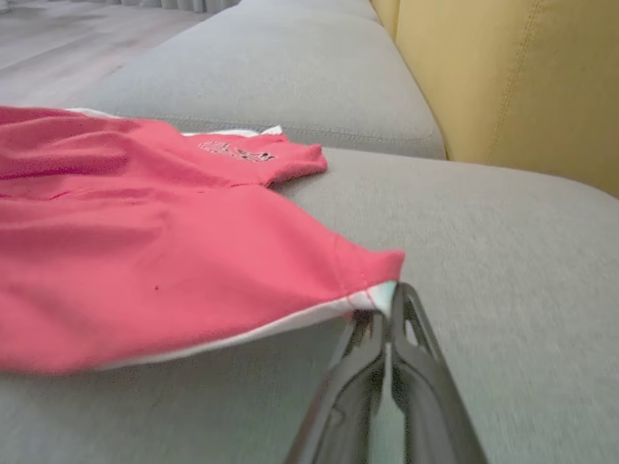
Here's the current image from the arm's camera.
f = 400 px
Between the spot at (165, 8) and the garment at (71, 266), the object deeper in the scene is the spot at (165, 8).
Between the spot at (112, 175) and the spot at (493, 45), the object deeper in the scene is the spot at (493, 45).
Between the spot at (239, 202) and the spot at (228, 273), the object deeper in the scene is the spot at (239, 202).
